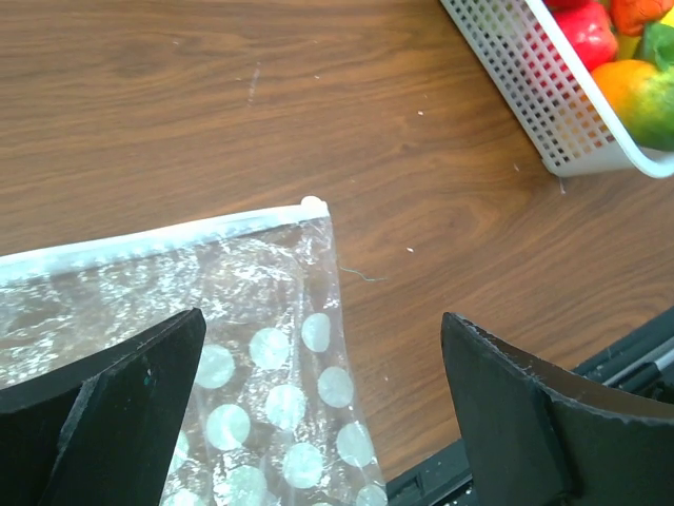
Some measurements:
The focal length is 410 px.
Tell me the gap between the fingertips and the red bell pepper @ (586, 23). Report lengths in m. Digits only.
0.370

